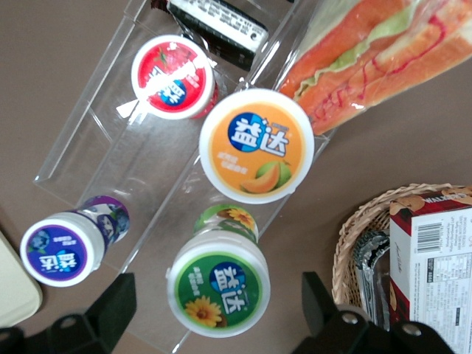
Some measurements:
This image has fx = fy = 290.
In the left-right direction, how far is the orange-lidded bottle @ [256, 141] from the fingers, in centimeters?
right by 1.8

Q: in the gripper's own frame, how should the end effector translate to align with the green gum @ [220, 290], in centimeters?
left by 0.0 / down by 0.4

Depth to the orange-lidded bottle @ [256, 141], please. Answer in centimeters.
13.2

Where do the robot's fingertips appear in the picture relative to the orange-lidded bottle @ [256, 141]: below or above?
below

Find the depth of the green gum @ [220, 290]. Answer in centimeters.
14.6

